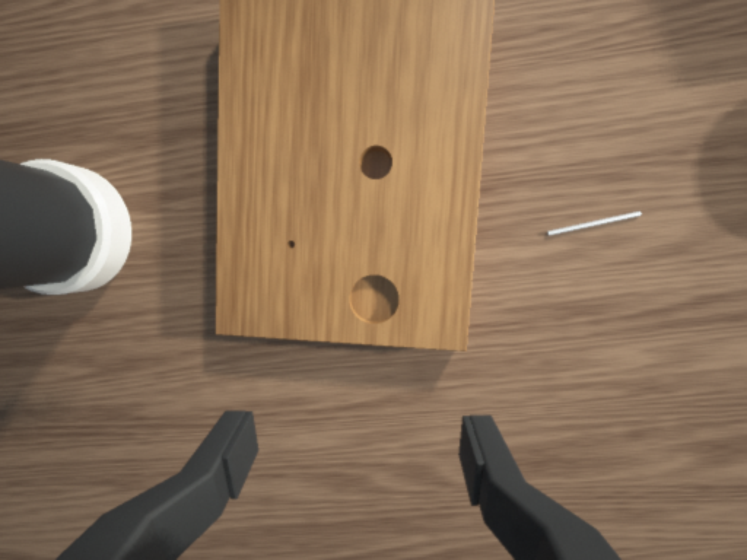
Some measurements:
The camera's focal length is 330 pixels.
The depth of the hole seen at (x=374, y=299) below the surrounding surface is 0.006 m.
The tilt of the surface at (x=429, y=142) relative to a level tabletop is 0 deg.
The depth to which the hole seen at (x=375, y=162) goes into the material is 0.012 m.
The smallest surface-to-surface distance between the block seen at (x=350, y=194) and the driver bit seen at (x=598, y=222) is 0.051 m.
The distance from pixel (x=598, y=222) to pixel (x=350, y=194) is 0.161 m.
